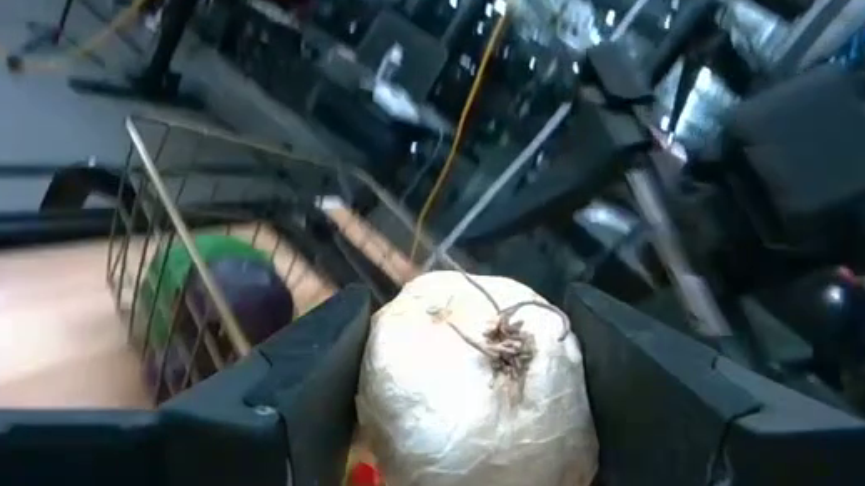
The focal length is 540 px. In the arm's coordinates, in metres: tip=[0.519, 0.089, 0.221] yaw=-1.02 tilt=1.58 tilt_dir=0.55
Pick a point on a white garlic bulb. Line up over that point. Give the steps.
White garlic bulb: at (481, 391)
Where the gripper would land: (467, 314)
Error right in the picture: about 0.003 m
Error up in the picture: about -0.020 m
Picture right, in the arm's axes = (cos(yaw), sin(yaw)) = (cos(-1.02), sin(-1.02)) = (0.523, -0.852)
Picture up, in the arm's axes = (-sin(yaw), cos(yaw)) = (0.852, 0.523)
Move = error right * picture right + error up * picture up = 0.003 * (0.523, -0.852) + (-0.020) * (0.852, 0.523) = (-0.015, -0.013) m
Goal = tip + move = (0.519, 0.089) + (-0.015, -0.013) = (0.504, 0.076) m
Distance to move = sqrt((-0.015)^2 + (-0.013)^2) = 0.01985 m
Lined up to begin with (within 0.02 m)? 0.01985 < 0.02, so yes
